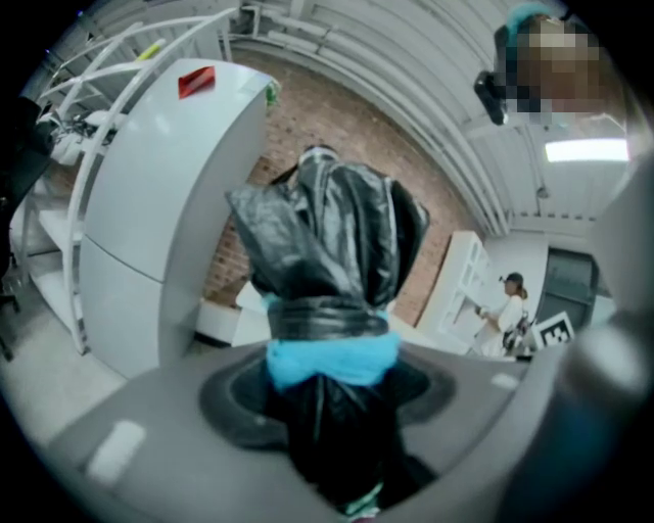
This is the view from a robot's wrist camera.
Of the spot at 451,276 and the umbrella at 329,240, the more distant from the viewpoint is the spot at 451,276.
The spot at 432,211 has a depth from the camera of 1438 millimeters.
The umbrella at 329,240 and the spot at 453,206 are 2244 millimeters apart.
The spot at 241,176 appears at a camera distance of 730 millimeters.
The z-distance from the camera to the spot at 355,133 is 1050 millimeters.
